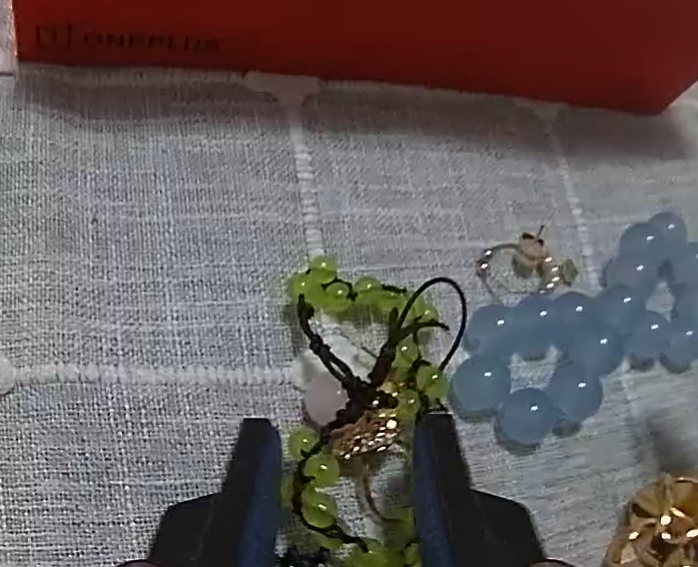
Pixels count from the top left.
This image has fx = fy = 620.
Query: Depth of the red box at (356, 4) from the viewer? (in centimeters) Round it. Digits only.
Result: 15
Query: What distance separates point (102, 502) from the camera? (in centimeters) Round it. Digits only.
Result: 12
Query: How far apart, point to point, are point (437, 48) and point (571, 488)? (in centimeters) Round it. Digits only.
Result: 10
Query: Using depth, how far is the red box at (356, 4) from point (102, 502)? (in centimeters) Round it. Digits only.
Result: 11
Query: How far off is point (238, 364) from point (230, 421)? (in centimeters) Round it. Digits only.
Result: 1
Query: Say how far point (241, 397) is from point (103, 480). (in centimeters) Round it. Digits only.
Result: 3
